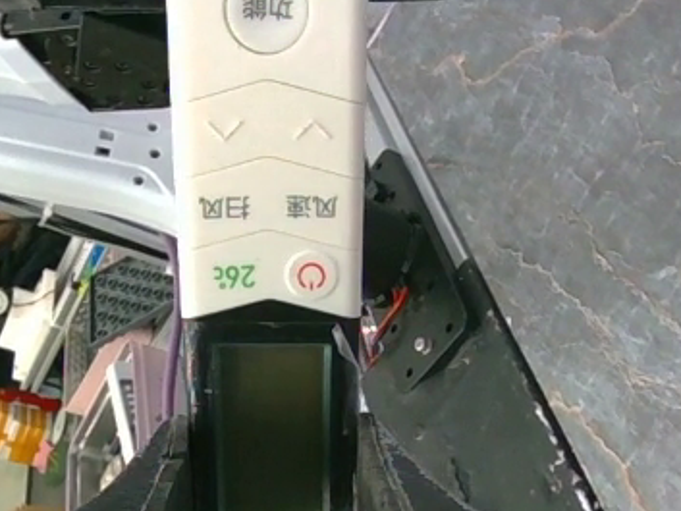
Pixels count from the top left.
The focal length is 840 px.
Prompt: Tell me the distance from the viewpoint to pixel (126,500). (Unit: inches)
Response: The camera is 3.8 inches from pixel (126,500).

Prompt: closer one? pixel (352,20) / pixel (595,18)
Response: pixel (352,20)

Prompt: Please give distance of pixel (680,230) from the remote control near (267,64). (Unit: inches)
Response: approx 12.4 inches

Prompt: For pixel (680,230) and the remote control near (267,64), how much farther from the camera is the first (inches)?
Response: 10.6 inches more distance.

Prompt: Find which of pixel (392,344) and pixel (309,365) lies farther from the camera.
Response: Pixel (392,344) sits farther back.

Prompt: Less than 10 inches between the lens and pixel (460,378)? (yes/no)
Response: No.

